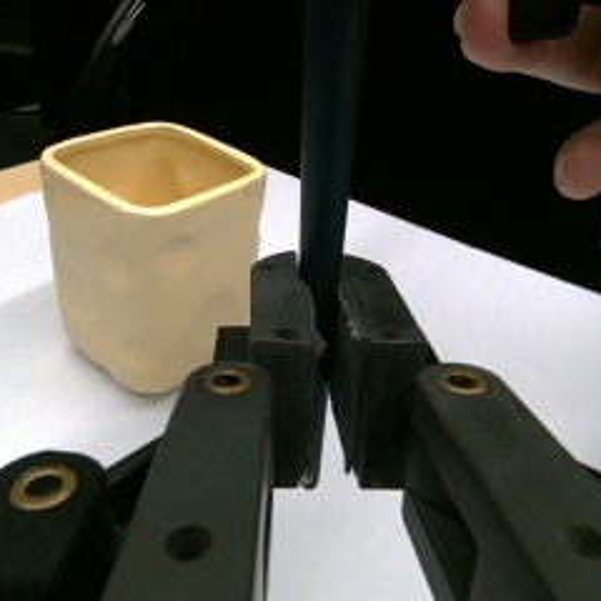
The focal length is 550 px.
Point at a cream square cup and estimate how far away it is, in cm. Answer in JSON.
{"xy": [154, 191], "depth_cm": 29.8}
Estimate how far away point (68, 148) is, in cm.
25.0
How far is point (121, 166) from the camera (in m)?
0.279
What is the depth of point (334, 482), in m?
0.254
